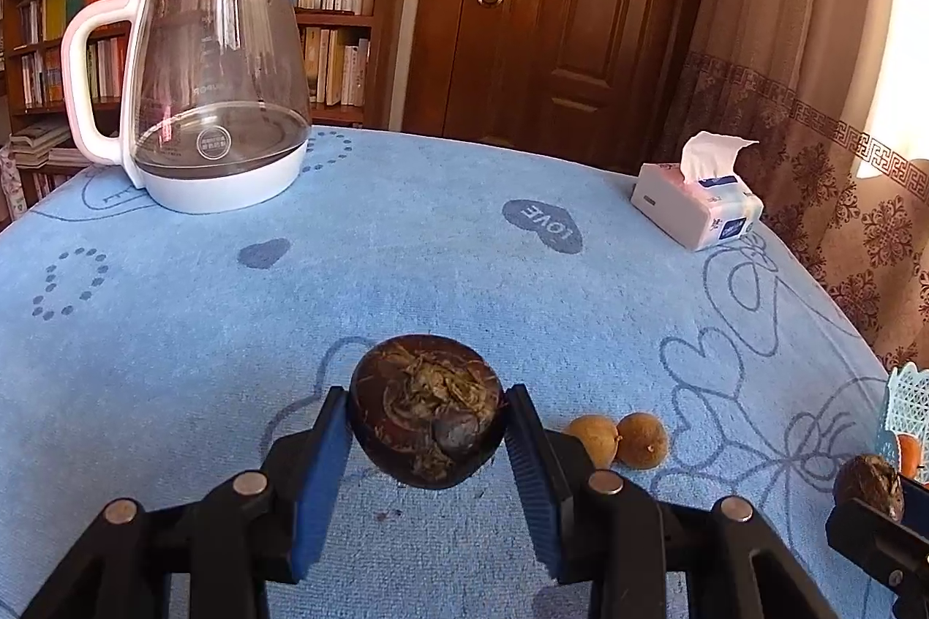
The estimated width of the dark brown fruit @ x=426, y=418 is 3.9 cm.
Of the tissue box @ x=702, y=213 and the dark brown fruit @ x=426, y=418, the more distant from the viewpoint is the tissue box.
